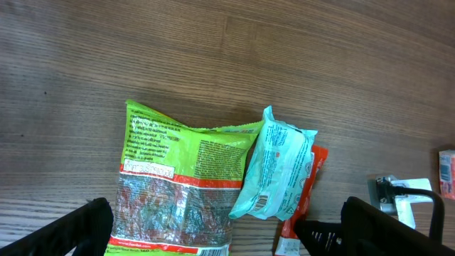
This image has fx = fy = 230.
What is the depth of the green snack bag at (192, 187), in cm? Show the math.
Real span ≈ 12.2 cm
Edges: (119, 178), (237, 194)
Span in pixels = √((237 - 119)² + (194 - 178)²) = 119 px
Depth = focal length · real span / span in pixels = 230 · 12.2 / 119 = 23.6 cm
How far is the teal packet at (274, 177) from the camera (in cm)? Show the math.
Real span ≈ 11.0 cm
Edges: (261, 218), (292, 125)
Span in pixels = √((292 - 261)² + (218 - 125)²) = 98 px
Depth = focal length · real span / span in pixels = 230 · 11.0 / 98 = 25.8 cm
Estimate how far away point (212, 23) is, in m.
0.260
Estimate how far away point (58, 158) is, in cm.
22.6
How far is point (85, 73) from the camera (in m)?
0.229
